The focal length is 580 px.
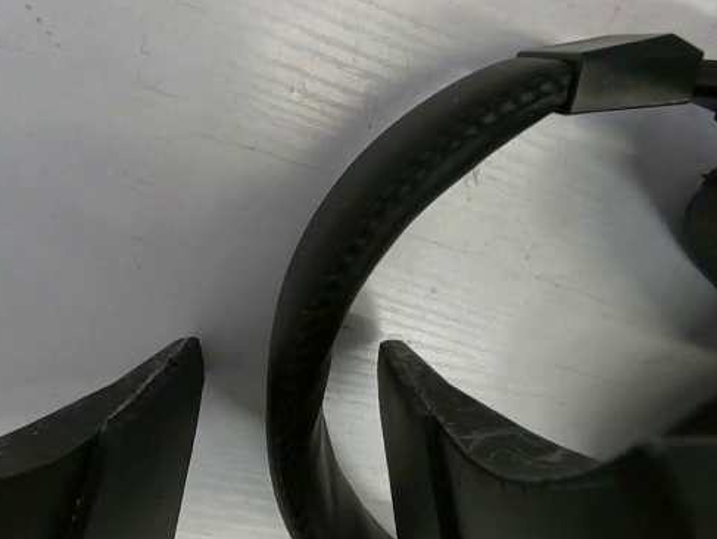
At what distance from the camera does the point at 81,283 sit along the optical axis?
0.442ft

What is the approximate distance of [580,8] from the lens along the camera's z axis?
0.480ft

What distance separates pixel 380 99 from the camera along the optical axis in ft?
0.460

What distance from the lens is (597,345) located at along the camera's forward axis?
178mm

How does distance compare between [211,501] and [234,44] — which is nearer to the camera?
[234,44]

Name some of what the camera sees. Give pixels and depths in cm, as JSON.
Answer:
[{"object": "headband", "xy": [323, 309], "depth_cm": 11.6}]

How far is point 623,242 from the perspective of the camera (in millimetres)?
170

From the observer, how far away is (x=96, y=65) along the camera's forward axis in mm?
122

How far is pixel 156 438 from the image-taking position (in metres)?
0.101

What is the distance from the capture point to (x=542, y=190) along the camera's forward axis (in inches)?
6.24

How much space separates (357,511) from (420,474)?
0.082 meters

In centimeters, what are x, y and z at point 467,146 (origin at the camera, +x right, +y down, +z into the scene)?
(2.1, -2.4, 11.4)

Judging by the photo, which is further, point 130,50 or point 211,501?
point 211,501

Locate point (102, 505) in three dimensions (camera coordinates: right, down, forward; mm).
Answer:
(-35, 33, 75)

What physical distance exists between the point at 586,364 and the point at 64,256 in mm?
150

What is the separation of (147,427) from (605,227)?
0.433ft

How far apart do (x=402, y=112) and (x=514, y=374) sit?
84mm

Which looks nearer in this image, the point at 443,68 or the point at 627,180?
the point at 443,68
